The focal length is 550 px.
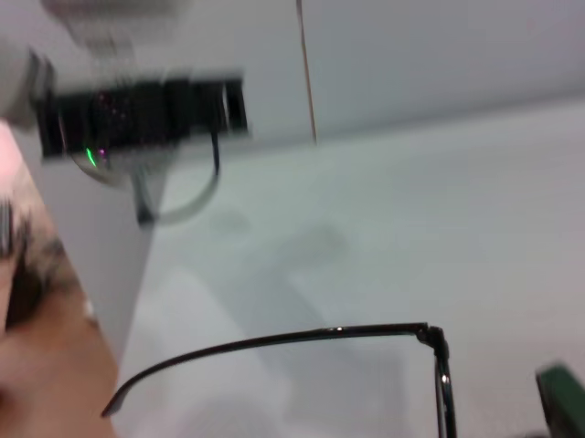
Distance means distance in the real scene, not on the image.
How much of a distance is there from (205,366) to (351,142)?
0.391 meters

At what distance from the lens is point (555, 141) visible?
0.686 m

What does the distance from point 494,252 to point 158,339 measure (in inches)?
12.46

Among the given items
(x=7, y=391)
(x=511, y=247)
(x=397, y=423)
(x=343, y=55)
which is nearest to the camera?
(x=397, y=423)

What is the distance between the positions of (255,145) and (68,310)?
37.81 inches

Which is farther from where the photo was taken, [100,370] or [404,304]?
[100,370]

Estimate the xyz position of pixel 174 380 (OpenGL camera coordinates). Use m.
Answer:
(-0.097, -0.125, -0.433)

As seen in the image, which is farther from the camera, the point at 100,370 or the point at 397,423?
the point at 100,370

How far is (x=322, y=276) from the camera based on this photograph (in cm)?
52.0

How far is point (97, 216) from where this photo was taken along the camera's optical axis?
0.785 metres

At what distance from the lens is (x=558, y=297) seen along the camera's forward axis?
0.470 meters

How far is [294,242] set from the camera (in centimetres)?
57.0

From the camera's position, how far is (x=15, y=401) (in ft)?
4.127

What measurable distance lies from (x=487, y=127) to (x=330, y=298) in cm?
37.8

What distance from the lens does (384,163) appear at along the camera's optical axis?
682mm

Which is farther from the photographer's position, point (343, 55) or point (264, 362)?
point (343, 55)

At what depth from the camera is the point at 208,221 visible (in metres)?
0.619

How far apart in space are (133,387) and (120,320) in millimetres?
493

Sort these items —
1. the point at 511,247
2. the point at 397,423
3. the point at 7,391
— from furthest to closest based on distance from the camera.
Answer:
the point at 7,391 > the point at 511,247 > the point at 397,423

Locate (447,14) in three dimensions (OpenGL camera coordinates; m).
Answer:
(0.195, 0.271, -0.732)

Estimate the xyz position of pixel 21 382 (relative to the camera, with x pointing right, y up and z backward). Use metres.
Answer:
(-0.647, -0.380, -1.304)

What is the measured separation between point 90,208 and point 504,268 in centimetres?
55.2

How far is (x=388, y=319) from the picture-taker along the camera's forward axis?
1.529 ft
